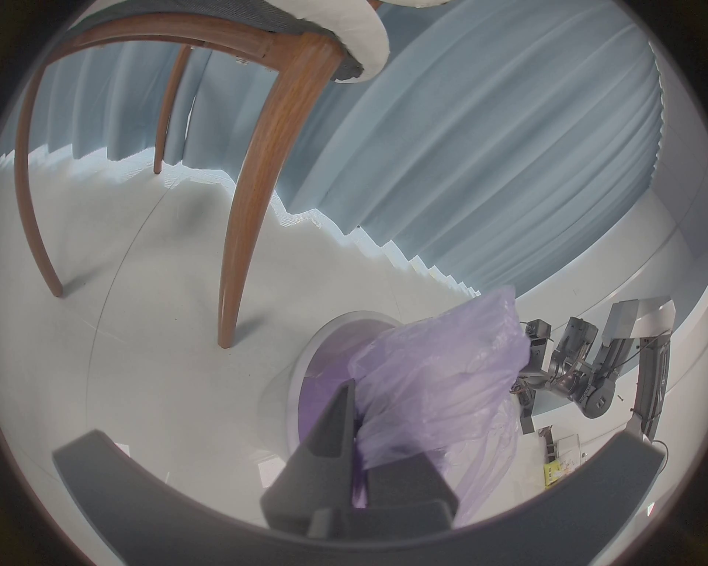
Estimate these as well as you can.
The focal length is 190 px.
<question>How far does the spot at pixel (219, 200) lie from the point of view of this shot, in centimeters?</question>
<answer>45.8 cm.</answer>
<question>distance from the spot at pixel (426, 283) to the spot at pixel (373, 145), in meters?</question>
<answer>0.721 m.</answer>
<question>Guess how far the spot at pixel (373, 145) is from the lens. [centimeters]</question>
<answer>49.7 cm.</answer>
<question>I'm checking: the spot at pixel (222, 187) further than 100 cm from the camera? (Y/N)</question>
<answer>N.</answer>
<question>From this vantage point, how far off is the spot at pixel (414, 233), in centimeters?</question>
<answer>84.2 cm.</answer>
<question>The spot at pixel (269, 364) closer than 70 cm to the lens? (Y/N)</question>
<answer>Y.</answer>
